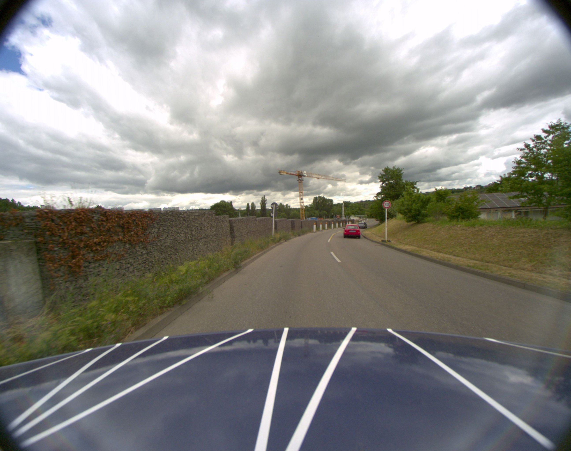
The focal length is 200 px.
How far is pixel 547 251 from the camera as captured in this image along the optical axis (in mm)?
6225

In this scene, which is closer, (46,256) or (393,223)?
(46,256)

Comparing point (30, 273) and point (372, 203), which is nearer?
point (30, 273)

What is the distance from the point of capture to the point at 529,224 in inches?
325

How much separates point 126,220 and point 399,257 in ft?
34.5

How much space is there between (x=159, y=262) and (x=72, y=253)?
206cm

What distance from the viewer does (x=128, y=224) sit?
4.34 meters

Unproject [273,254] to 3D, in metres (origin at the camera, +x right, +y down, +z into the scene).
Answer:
(-0.68, 1.45, 10.85)

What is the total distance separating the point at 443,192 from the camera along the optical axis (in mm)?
19927

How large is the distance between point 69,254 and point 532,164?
15.1m

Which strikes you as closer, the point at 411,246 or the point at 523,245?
the point at 523,245

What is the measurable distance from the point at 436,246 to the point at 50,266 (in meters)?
13.9

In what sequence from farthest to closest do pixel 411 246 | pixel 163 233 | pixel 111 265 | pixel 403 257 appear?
pixel 411 246 → pixel 403 257 → pixel 163 233 → pixel 111 265

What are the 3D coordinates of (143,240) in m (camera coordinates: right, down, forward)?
(-3.41, 0.29, 4.79)

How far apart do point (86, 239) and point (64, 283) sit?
755mm

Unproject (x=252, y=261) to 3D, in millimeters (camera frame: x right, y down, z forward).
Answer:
(-1423, 1400, 8247)

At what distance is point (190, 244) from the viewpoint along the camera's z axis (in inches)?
264

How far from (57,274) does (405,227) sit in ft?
69.7

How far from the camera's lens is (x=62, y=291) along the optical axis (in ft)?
10.0

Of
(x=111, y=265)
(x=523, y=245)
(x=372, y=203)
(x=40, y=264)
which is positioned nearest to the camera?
(x=40, y=264)

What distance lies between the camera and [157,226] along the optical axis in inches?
207

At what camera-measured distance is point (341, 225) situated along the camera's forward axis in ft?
174

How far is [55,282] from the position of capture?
9.98 ft
